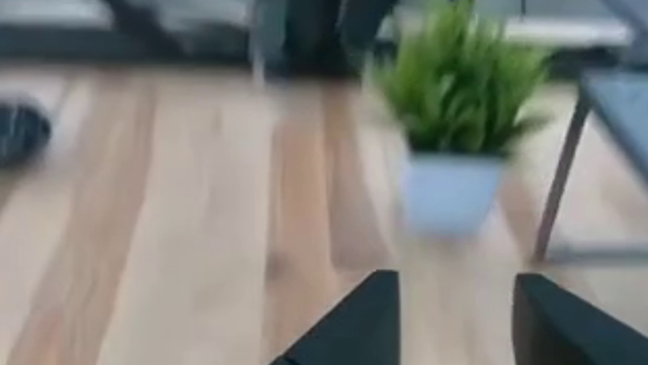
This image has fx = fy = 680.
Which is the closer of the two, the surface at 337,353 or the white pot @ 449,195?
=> the surface at 337,353
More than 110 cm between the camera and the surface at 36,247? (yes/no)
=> no
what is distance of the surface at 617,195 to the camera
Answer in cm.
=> ~53.8 cm
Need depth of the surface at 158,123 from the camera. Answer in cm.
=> ~60.4 cm
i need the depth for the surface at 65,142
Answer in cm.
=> ~57.3 cm
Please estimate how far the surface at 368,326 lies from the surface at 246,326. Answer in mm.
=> ~332 mm
